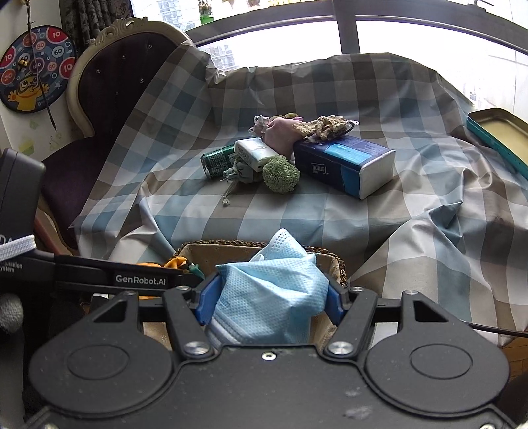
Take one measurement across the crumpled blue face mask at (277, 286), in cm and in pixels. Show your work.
True size ≈ 5.2 cm
Edge pixels: (222, 287), (328, 286)
Size in the image = √((328 − 222)² + (287 − 286)²) = 106 px
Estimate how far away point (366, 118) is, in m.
0.632
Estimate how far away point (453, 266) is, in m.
0.226
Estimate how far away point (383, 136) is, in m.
0.556
